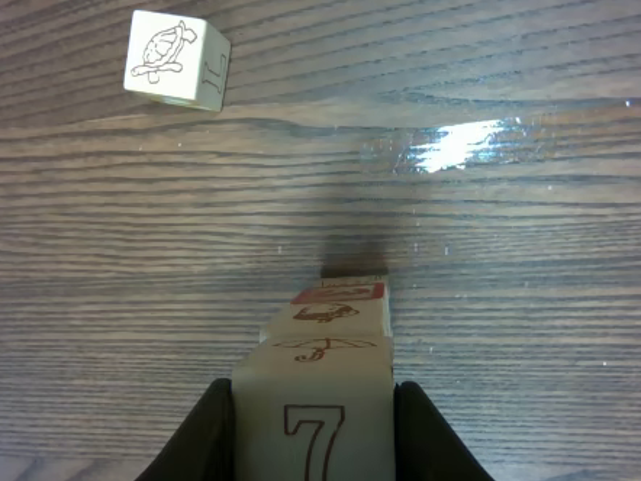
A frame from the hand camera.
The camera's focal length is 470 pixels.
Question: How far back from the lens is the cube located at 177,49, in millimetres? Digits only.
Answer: 178

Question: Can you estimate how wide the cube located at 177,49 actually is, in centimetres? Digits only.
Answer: 3.8

